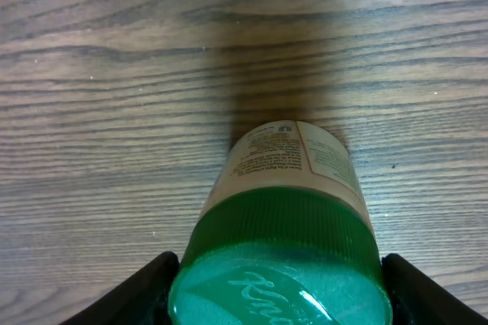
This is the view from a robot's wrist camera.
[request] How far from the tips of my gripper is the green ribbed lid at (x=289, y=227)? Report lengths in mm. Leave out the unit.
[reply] 28
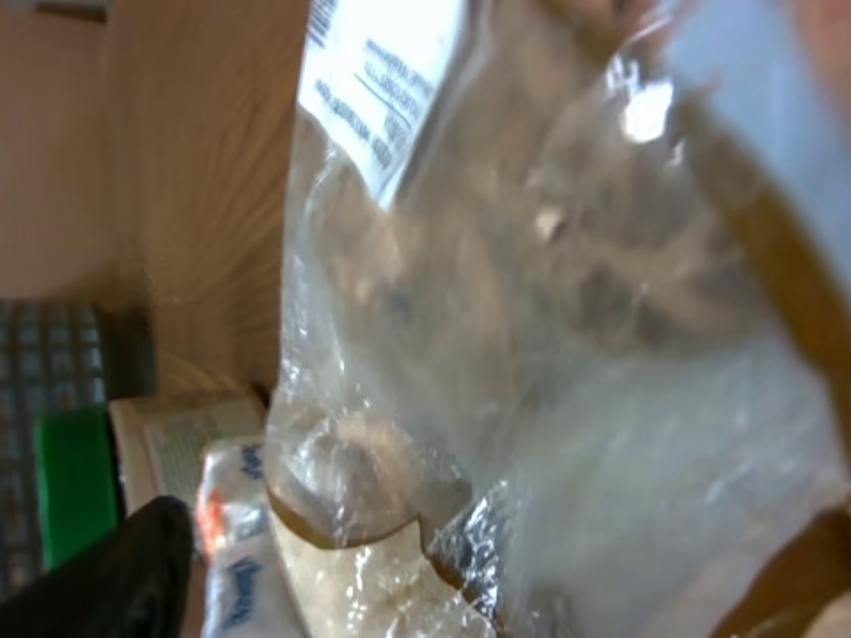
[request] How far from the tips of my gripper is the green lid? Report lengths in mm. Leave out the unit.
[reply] 171
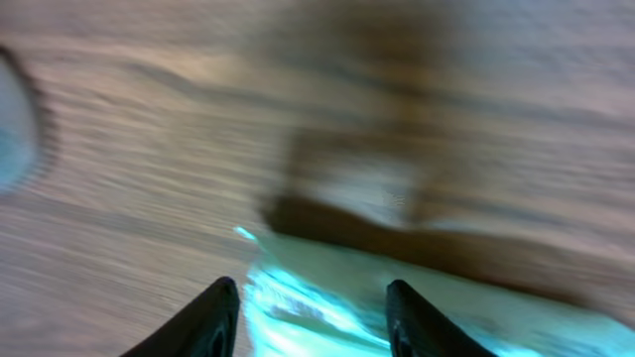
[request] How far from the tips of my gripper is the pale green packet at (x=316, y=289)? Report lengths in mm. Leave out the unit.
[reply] 21
